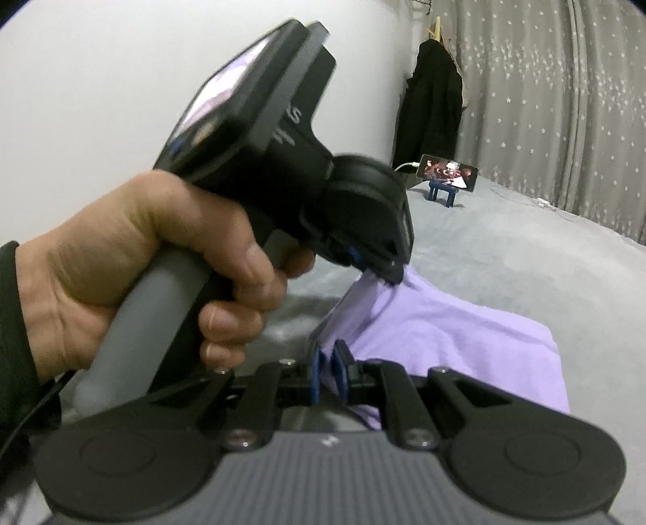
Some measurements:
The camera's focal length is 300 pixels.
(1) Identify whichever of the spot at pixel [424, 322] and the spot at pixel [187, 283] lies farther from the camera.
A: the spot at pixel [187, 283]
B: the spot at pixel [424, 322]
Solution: B
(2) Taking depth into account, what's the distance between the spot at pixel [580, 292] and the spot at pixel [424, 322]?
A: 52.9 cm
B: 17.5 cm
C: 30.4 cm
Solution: C
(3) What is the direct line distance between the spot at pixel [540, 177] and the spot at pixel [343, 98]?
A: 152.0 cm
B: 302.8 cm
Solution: A
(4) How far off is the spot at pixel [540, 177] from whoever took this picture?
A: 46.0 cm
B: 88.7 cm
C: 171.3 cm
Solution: C
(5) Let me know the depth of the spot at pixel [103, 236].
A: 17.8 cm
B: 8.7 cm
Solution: B
